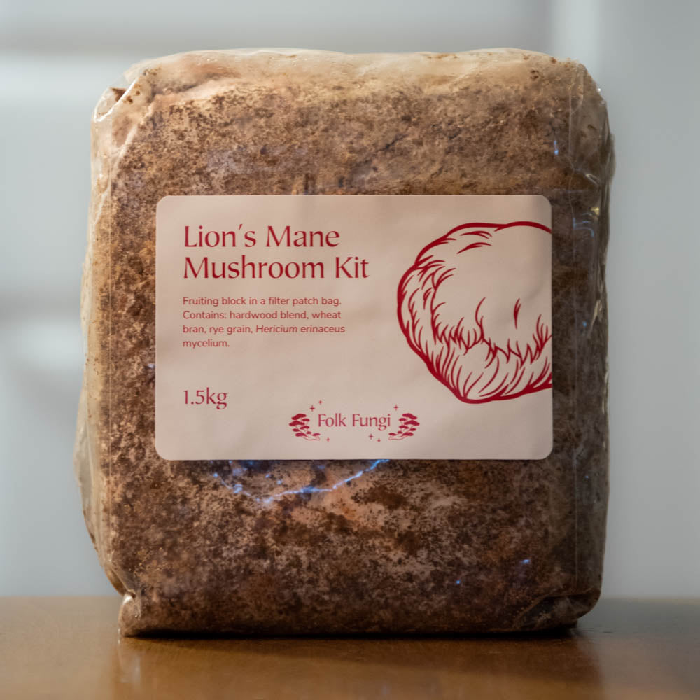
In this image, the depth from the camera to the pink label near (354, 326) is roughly 381 mm.
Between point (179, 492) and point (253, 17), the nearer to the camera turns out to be point (179, 492).
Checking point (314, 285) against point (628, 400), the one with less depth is point (314, 285).
